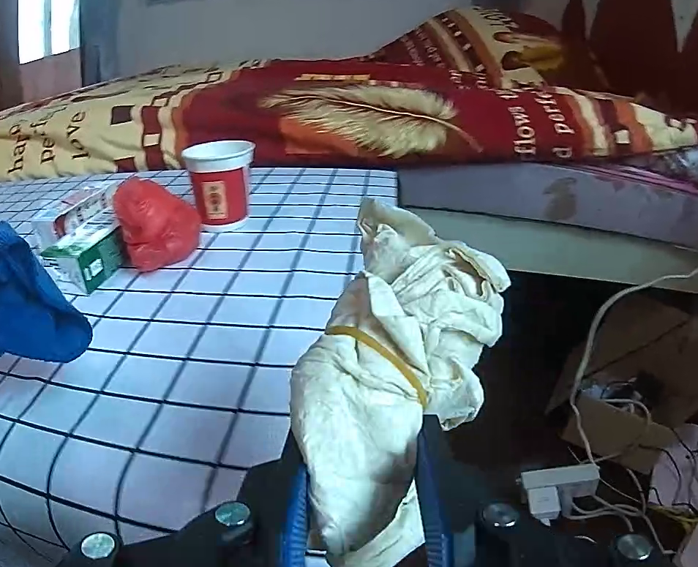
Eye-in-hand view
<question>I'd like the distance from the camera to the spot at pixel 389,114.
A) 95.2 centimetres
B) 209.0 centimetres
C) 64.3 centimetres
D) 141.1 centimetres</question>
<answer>C) 64.3 centimetres</answer>
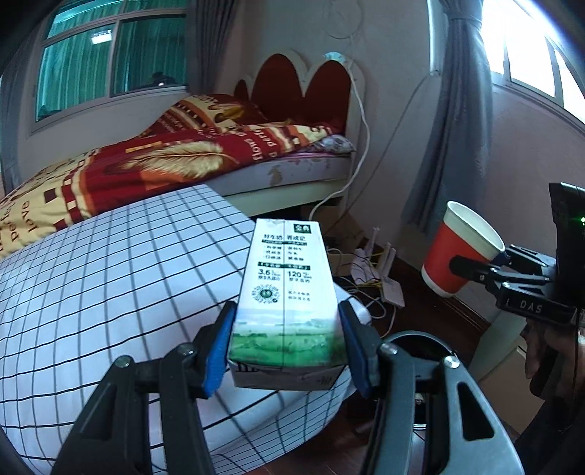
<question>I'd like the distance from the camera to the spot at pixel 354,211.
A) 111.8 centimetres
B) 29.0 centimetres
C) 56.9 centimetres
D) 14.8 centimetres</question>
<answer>A) 111.8 centimetres</answer>
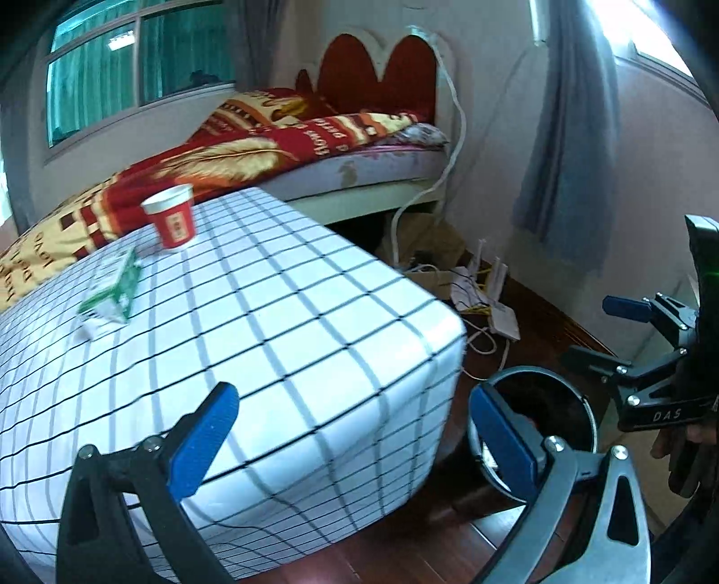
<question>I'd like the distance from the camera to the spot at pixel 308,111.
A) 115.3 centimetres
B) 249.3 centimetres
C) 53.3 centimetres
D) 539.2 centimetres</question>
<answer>A) 115.3 centimetres</answer>
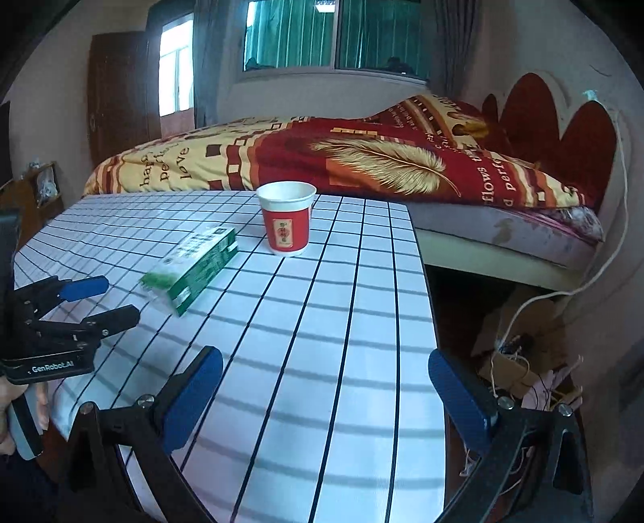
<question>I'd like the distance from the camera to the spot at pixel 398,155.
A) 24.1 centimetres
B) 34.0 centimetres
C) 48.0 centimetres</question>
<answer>C) 48.0 centimetres</answer>
